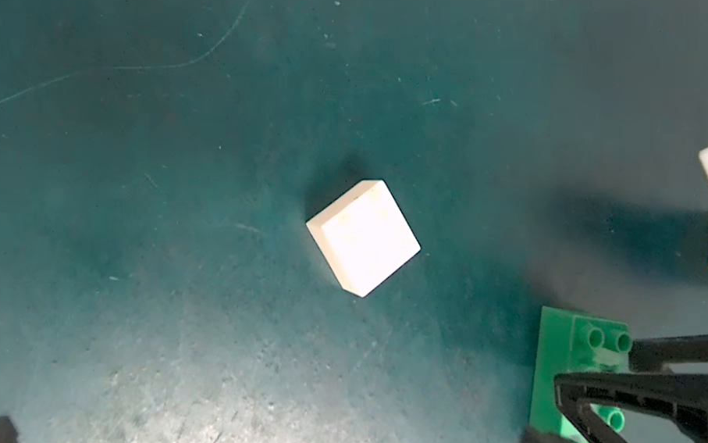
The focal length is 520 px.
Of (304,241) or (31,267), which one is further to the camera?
(304,241)

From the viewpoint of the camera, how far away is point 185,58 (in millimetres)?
196

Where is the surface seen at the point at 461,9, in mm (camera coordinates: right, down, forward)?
(48, -92, 246)

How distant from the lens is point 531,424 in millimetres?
267

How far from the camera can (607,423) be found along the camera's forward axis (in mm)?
251

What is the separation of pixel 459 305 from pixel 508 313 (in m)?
0.026

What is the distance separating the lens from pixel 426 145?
24.1cm

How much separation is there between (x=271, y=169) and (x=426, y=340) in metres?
0.099

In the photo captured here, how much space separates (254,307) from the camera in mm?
212

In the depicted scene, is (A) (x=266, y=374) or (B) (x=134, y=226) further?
(A) (x=266, y=374)

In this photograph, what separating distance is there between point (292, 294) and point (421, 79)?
0.106m

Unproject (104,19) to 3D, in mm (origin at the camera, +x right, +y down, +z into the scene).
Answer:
(-96, -72, 183)

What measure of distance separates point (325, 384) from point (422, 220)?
0.257 feet

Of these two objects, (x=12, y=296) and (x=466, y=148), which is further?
(x=466, y=148)

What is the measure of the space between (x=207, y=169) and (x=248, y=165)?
0.017 m

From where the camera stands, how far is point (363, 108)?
228 mm

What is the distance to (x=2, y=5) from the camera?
16.9 centimetres

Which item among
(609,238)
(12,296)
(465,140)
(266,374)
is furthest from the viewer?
(609,238)

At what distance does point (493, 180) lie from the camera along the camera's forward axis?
256 mm

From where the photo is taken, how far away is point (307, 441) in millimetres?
223

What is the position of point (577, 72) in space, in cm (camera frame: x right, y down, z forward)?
(10.7, -7.0, 27.3)

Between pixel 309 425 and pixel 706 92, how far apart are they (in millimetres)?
262

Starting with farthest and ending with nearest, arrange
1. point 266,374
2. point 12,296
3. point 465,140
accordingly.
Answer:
point 465,140 → point 266,374 → point 12,296
